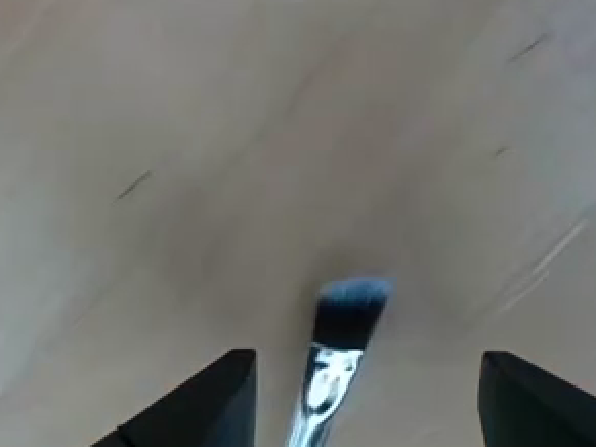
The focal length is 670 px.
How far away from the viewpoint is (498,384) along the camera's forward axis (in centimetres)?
9.5

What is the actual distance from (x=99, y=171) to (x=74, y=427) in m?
0.048

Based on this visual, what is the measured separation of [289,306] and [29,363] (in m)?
0.048

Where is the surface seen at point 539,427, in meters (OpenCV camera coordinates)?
(0.031, 0.026, 0.082)

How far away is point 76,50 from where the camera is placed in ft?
0.346

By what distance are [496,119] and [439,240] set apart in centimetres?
2.1

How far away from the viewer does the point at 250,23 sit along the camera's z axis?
4.08 inches

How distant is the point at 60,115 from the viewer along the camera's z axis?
0.353ft

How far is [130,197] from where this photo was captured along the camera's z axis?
0.362 feet

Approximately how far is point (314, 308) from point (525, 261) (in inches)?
1.43

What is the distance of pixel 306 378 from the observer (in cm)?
11.3

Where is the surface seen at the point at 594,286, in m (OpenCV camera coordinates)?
(0.050, 0.011, 0.111)

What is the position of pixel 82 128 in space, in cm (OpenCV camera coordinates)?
(-3.5, -1.5, 10.8)

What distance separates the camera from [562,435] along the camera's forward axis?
0.250 ft

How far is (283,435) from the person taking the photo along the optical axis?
120mm

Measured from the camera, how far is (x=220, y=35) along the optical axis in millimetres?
104

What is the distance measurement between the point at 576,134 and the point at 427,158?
0.94 inches
